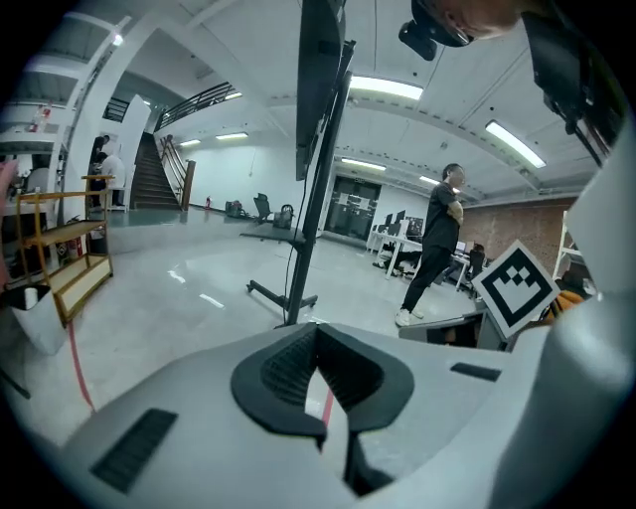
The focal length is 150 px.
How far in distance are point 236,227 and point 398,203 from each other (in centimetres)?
456.7

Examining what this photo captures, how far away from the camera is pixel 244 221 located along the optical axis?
3.369m

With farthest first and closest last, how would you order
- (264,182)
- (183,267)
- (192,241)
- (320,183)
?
1. (264,182)
2. (192,241)
3. (183,267)
4. (320,183)

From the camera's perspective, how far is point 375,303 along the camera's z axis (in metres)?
1.498

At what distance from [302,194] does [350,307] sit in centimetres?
292.3

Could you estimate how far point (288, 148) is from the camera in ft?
10.788

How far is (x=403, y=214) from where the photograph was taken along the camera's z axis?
249.8 cm

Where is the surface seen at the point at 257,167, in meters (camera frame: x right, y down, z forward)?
(-1.541, -2.320, 3.568)

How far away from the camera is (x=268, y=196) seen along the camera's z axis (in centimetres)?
362.0

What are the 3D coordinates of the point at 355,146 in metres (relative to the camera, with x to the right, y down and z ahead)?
(1.046, -2.833, 3.410)

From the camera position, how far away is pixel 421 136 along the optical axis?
2118 millimetres

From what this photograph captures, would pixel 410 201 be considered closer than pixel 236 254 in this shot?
No

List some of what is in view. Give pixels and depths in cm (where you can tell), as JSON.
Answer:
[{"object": "stand", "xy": [305, 249], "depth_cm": 66.7}, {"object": "wooden rack", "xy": [70, 258]}]

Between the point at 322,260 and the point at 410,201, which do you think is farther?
the point at 410,201

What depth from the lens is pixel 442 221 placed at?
1072mm

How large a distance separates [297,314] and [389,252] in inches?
125.31

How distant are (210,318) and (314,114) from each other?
3.629 ft

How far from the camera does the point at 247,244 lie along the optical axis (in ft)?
8.505
